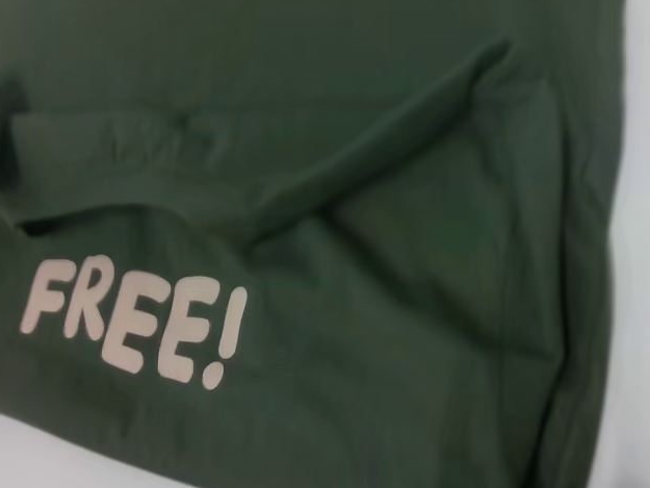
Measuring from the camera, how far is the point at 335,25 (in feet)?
1.13

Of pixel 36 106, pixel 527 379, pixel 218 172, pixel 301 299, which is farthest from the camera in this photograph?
pixel 36 106

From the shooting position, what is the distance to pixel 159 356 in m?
0.34

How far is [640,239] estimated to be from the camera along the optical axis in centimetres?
24.0

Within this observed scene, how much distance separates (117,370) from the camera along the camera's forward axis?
35.5 cm

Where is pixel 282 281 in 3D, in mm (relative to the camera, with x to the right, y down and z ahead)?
(-21, 19, 313)

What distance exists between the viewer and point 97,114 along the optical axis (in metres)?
0.43

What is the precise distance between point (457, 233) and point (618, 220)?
63mm

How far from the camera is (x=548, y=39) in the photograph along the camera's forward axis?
10.92 inches

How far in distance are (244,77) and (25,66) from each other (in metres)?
0.22

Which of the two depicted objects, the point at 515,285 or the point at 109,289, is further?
the point at 109,289

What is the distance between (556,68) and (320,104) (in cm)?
11.9

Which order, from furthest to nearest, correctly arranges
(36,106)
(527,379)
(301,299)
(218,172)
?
(36,106)
(218,172)
(301,299)
(527,379)

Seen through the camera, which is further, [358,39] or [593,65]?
[358,39]

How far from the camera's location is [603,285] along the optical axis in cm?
24.2

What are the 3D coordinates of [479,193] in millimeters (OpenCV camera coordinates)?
(68, -22, 274)

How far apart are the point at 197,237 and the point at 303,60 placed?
114mm

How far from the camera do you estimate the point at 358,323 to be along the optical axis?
28.5 centimetres

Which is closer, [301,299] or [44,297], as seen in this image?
[301,299]

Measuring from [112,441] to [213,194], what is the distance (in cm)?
14.4

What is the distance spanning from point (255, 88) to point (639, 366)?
24.2 cm

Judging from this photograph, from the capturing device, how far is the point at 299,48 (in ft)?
1.16

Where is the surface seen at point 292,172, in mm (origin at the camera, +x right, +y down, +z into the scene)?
(-17, -38, 329)
